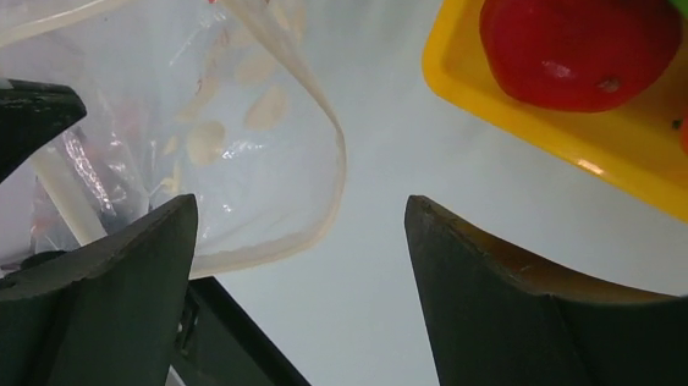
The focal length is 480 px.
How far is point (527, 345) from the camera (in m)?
0.071
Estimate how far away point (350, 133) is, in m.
0.349
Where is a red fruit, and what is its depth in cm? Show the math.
Pixel: (578, 34)
Opposite edges: (485, 0), (660, 74)
Span in pixels = √((660 − 485)² + (74 − 0)²) = 190 px
Physical span ≈ 7.4 cm
Depth = focal length × physical span / span in pixels = 480 × 7.4 / 190 = 18.7 cm
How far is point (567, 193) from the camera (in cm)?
26.0
